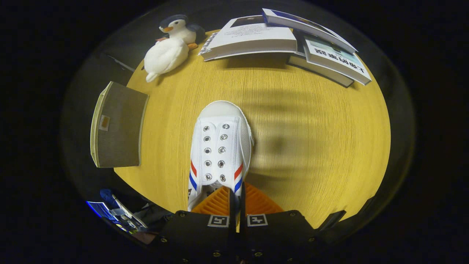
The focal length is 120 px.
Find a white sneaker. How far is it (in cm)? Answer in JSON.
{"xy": [222, 136], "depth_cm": 13.9}
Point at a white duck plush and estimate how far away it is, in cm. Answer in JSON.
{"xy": [162, 65], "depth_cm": 22.6}
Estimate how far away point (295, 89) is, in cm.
21.7
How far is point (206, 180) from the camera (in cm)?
12.8
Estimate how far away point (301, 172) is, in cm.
19.7
